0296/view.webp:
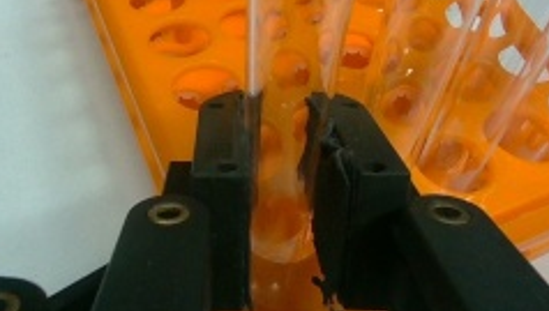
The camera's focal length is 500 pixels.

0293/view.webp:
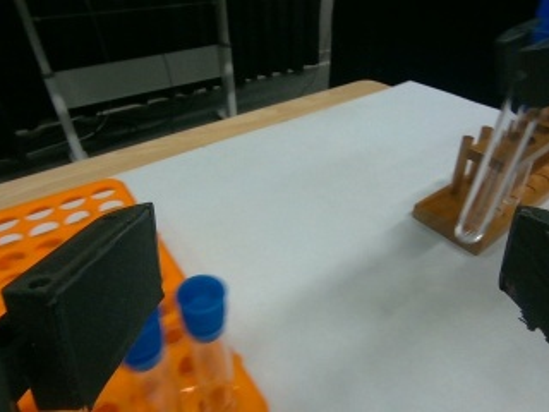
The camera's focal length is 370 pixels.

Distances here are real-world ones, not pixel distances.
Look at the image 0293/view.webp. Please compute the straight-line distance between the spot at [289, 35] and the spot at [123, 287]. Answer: 260.7 centimetres or so.
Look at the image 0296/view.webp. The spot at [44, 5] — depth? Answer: That's 22.8 centimetres.
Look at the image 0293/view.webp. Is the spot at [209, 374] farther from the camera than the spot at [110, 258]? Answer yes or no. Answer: Yes
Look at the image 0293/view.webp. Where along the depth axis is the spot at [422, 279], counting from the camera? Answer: Somewhere near 28.0 centimetres.
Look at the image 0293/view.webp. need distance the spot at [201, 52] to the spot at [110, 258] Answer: I'd say 187.5 centimetres.
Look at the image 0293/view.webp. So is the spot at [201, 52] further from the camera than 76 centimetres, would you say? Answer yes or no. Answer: Yes
